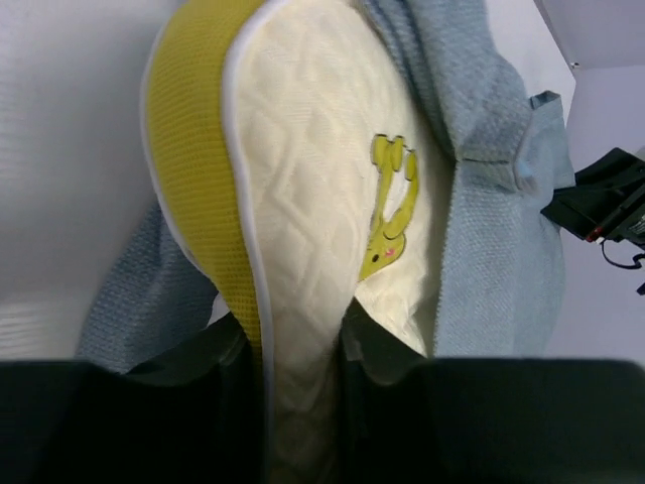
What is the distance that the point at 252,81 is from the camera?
98 mm

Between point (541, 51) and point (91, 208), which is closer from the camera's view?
point (91, 208)

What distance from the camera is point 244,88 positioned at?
96 millimetres

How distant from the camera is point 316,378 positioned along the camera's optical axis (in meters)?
0.101

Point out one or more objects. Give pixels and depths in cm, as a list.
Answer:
- pillow (302, 151): 10.6 cm

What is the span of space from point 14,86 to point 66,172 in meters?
0.030

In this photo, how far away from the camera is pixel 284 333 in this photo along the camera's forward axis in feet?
0.327

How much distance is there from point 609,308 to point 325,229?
2.982ft

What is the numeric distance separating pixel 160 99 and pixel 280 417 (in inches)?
3.46

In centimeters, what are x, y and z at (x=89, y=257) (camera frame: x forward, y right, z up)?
(15.0, -9.2, 0.1)

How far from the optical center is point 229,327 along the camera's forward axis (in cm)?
9.8

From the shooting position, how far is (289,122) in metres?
0.104

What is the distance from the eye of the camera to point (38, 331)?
5.53 inches

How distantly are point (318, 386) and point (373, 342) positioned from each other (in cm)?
2.2

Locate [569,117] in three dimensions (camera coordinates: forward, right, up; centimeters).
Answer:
(81.7, 52.4, 30.5)

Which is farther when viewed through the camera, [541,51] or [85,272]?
[541,51]

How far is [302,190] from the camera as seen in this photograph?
0.343 ft
